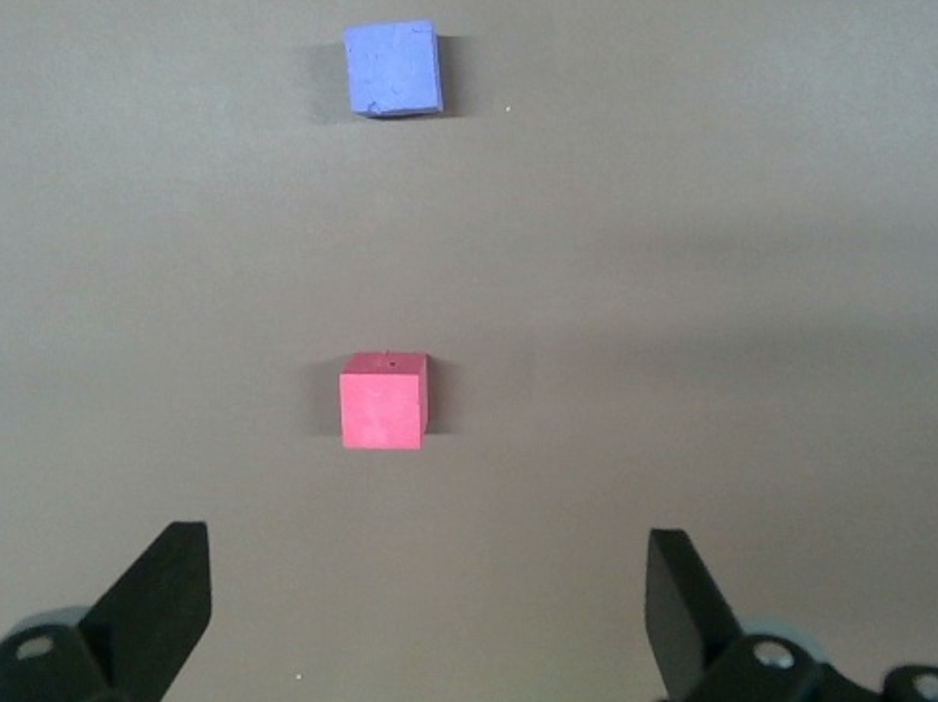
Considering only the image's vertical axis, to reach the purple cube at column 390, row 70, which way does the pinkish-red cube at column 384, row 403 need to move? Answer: up
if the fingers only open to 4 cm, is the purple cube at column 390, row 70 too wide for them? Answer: yep
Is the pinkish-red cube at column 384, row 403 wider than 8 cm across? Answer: nope
